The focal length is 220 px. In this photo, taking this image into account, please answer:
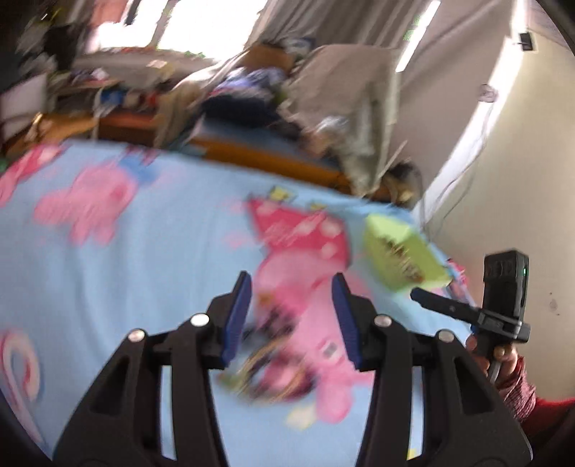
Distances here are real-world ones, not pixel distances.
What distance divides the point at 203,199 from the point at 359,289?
0.272 meters

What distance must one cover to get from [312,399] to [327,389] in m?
0.021

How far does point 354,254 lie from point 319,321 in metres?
0.165

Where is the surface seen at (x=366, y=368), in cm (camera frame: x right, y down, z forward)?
(2.5, 4.8, 6.1)

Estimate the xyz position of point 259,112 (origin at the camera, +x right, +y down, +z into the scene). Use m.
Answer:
(-0.086, -0.311, 0.543)

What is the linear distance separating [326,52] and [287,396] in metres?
1.015

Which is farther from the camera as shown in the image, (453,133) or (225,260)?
(453,133)

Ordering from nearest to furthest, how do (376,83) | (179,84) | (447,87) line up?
1. (376,83)
2. (447,87)
3. (179,84)

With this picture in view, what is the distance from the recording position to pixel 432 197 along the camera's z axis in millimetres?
654

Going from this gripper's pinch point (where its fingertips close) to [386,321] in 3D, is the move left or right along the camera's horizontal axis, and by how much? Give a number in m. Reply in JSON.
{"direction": "right", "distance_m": 0.037}

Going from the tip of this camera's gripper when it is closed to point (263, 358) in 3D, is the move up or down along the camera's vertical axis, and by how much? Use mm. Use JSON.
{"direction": "down", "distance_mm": 88}

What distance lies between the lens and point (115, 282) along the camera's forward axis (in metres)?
0.162

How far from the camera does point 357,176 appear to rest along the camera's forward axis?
576 millimetres

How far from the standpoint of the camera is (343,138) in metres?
0.557

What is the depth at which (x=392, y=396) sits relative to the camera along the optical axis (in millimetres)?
43

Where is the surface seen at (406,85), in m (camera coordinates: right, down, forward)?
(0.485, -0.593, 0.694)

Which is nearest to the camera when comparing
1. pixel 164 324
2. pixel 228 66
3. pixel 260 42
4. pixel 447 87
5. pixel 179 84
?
pixel 164 324

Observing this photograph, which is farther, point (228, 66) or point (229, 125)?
point (228, 66)

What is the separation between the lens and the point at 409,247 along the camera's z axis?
445 mm

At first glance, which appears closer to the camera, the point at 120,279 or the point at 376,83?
the point at 120,279

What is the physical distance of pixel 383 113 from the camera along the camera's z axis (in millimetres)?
472

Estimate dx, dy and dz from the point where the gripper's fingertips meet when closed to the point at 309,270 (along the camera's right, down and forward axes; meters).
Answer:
(0.025, 0.024, 0.166)

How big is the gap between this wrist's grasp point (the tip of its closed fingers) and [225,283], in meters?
0.123

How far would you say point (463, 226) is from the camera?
0.599 m

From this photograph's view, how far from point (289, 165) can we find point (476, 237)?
2.143 feet

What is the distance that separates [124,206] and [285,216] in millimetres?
256

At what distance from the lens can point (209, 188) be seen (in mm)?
348
